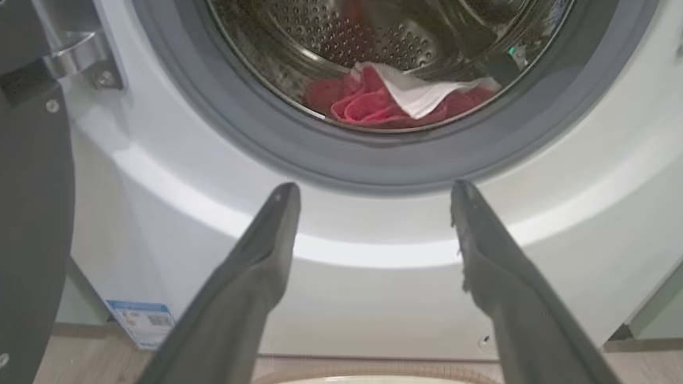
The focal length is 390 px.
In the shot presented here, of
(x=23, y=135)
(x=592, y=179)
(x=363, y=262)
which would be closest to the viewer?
(x=23, y=135)

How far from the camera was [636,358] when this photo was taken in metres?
0.531

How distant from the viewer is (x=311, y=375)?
0.406 metres

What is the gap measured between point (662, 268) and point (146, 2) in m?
0.488

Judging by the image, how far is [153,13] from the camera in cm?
23.8

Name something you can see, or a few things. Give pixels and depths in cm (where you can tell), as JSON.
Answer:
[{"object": "washing machine", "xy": [633, 190], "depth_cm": 28.5}, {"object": "clothes", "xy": [364, 107]}]

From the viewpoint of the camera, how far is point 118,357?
0.588 m

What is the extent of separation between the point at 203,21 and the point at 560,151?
28.5cm

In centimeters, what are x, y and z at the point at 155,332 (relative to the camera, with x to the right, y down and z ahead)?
(-22.5, 17.0, 51.8)

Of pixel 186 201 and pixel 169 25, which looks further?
pixel 186 201

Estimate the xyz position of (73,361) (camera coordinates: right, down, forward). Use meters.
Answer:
(-0.367, 0.232, 0.592)

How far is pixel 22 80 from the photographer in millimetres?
216

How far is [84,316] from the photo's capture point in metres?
0.510

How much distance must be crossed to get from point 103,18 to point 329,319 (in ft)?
1.162

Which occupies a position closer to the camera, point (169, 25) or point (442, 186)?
point (169, 25)

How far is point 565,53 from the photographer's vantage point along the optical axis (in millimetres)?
255

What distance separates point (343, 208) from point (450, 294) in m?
0.154

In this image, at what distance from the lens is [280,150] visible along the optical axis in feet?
1.033
